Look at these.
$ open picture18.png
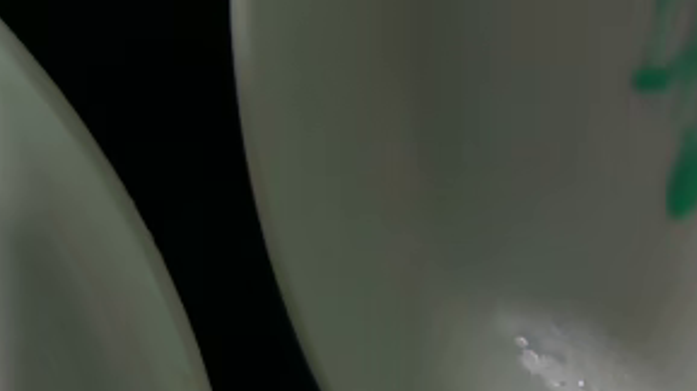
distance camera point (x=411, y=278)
around 8.8 centimeters
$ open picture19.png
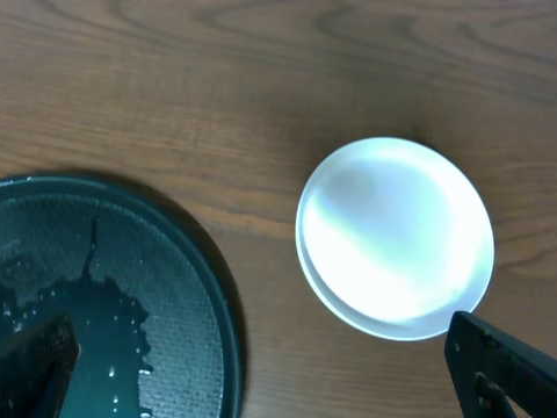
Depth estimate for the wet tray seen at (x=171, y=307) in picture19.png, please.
around 33.4 centimeters
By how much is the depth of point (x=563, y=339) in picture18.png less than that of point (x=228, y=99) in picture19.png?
30.4 centimeters
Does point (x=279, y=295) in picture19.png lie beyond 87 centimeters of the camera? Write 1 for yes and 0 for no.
0
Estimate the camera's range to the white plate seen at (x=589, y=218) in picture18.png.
around 9.1 centimeters
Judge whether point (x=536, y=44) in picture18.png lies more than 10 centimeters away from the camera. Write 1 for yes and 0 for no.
0
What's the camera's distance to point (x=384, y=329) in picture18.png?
around 8.7 centimeters
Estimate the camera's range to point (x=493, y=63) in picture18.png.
around 8.5 centimeters
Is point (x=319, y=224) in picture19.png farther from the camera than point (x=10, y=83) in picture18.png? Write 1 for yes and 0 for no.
1
